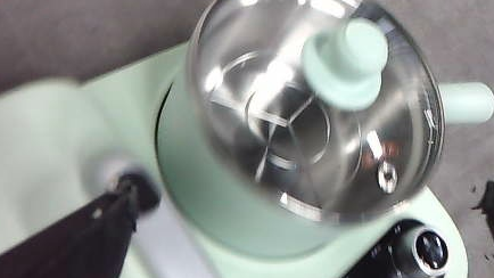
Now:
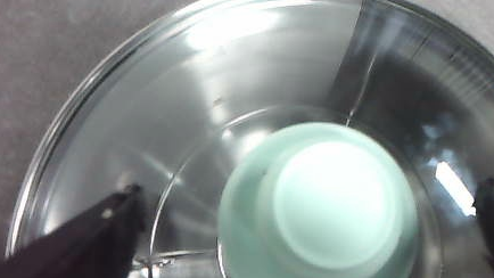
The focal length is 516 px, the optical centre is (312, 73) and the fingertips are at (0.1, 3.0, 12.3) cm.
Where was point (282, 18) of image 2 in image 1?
[335, 5]
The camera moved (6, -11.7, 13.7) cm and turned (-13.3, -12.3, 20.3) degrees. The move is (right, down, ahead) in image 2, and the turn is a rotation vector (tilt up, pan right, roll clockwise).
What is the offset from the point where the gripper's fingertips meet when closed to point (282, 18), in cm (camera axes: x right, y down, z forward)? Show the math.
Match in image 1: (335, 5)
Lens distortion: small
Corrected for the turn = (335, 5) rotated by (13.3, 12.3, -20.3) degrees = (402, -150)
Parallax in y = -150 - 18 = -168 px
Pixels from centre = -150 - 73 = -223 px
Depth = (focal length * move down - pixels from centre * move ahead) / parallax = (516 * (-11.7) - (-223) * 13.7) / (-168) = (-6037.2 - (-3055.1)) / (-168) = -2982.1 / (-168) = 17.8 cm
Right of the camera = (x - centre x) * depth / focal length = (282 - 312) * 17.8 / 516 = -1.0 cm
Down from the camera = (y - centre y) * depth / focal length = (18 - 73) * 17.8 / 516 = -1.9 cm
From the fingertips = (right, down, depth) - fingertips = (-1.0, -1.9, 17.8) - (0.1, 3.0, 12.3) = (-1.1, -4.9, 5.5) cm
Between the fingers? no
